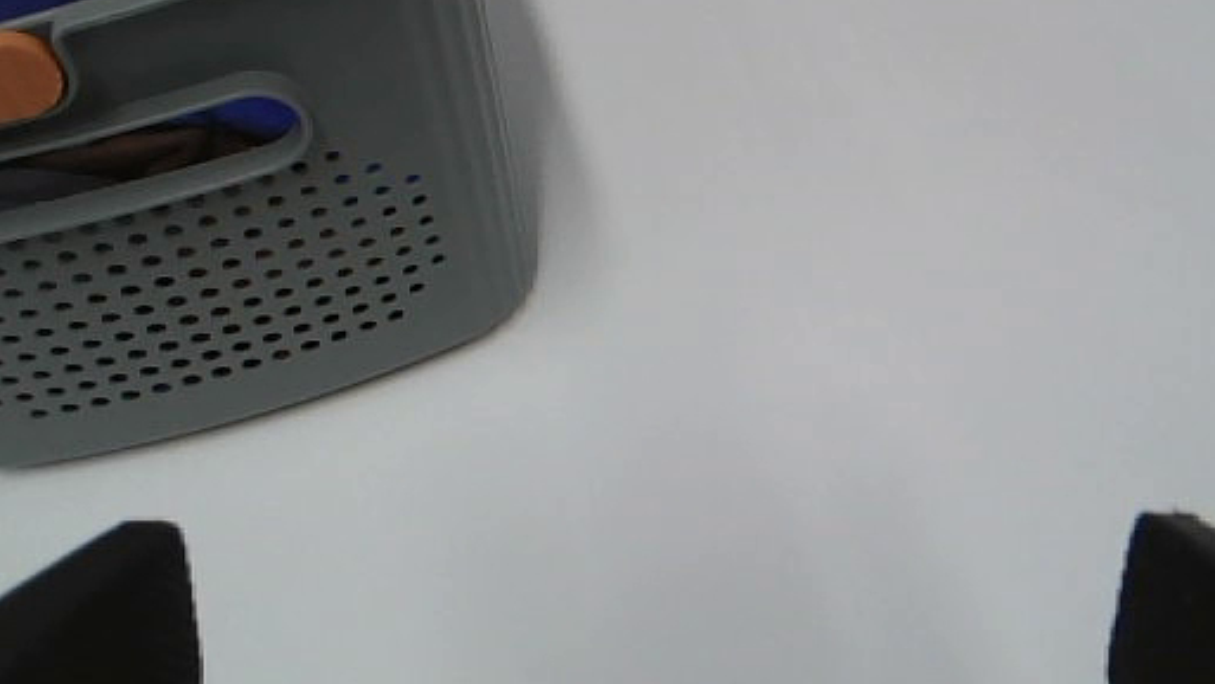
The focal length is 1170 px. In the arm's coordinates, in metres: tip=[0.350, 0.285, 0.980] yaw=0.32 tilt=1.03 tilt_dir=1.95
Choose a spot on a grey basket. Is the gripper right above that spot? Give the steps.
Grey basket: pixel (214, 285)
Going straight down, the gripper lands: below the image
Offset right in the image ≈ -0.155 m
Offset up in the image ≈ 0.185 m
Image right, in the arm's axes = (cos(yaw), sin(yaw)) = (cos(0.32), sin(0.32)) = (0.949, 0.315)
Image up, in the arm's axes = (-sin(yaw), cos(yaw)) = (-0.315, 0.949)
Move = offset right · image right + offset up · image up = -0.155 · (0.949, 0.315) + 0.185 · (-0.315, 0.949) = (-0.205, 0.127) m
Goal = tip + move = (0.350, 0.285) + (-0.205, 0.127) = (0.145, 0.412) m
Length of the move = √((-0.205)² + 0.127²) = 0.241 m
Lined up (within 0.02 m)? 0.241 ≥ 0.02, so no
